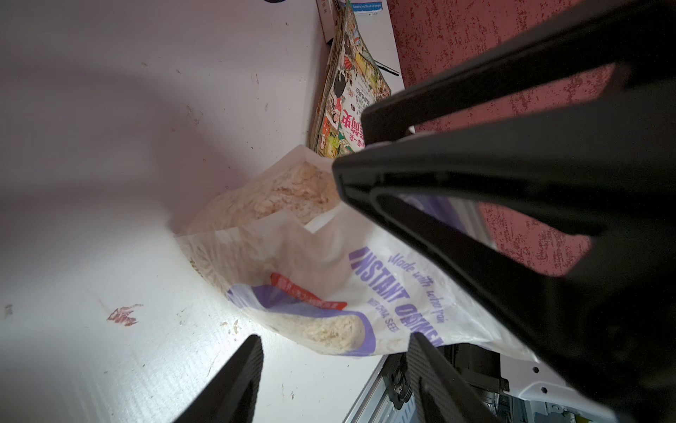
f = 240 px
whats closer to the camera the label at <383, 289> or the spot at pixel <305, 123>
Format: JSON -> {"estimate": "label at <383, 289>"}
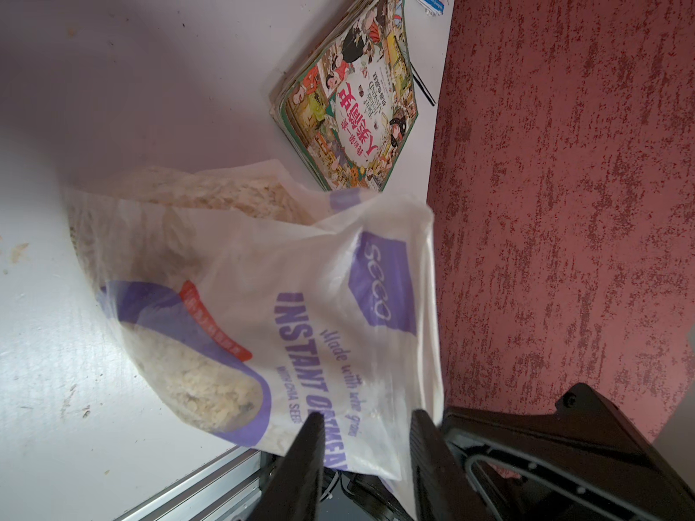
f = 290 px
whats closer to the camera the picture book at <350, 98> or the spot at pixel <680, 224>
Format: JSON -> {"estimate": "picture book at <350, 98>"}
